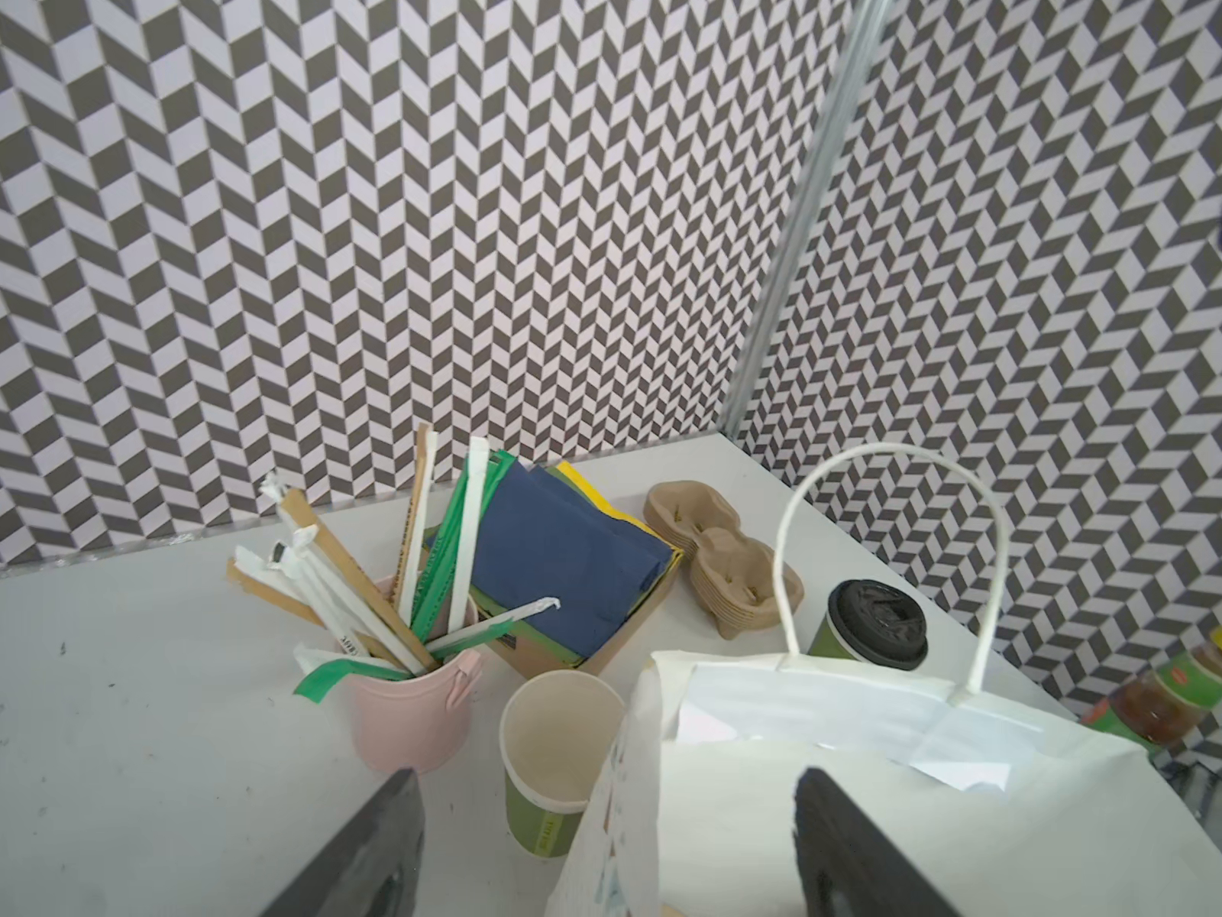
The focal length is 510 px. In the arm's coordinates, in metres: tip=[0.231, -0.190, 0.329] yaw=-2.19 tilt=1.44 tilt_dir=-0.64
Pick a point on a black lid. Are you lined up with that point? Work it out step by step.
Black lid: at (874, 626)
Spot straight below the gripper: below the image
Error right in the image ≈ 0.289 m
Error up in the image ≈ 0.261 m
Image right, in the arm's axes = (cos(yaw), sin(yaw)) = (cos(-2.19), sin(-2.19)) = (-0.580, -0.814)
Image up, in the arm's axes = (-sin(yaw), cos(yaw)) = (0.814, -0.580)
Move = error right * image right + error up * image up = 0.289 * (-0.580, -0.814) + 0.261 * (0.814, -0.580) = (0.045, -0.387) m
Goal = tip + move = (0.231, -0.190) + (0.045, -0.387) = (0.276, -0.577) m
Length of the move = sqrt(0.045^2 + (-0.387)^2) = 0.390 m
Lined up (within 0.02 m)? 0.390 >= 0.02, so no
